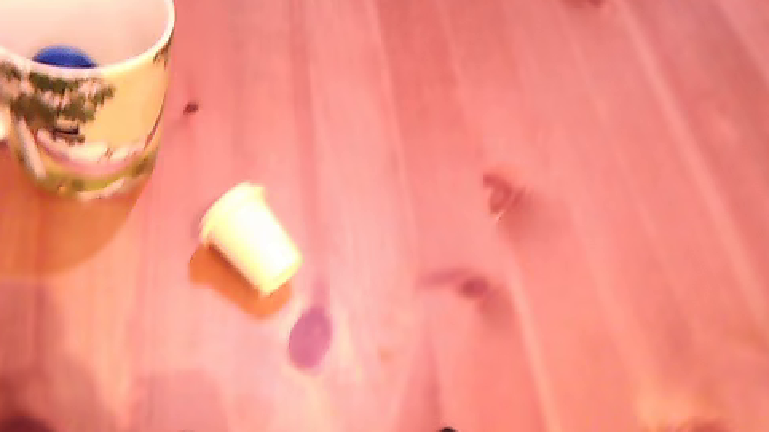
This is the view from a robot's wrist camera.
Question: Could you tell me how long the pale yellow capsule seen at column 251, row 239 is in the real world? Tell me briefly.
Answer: I'd say 2 inches.

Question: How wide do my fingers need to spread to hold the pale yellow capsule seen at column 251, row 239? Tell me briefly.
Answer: About 1 inch across.

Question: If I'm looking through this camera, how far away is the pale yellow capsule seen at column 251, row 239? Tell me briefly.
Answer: Roughly 13 inches from the viewpoint.

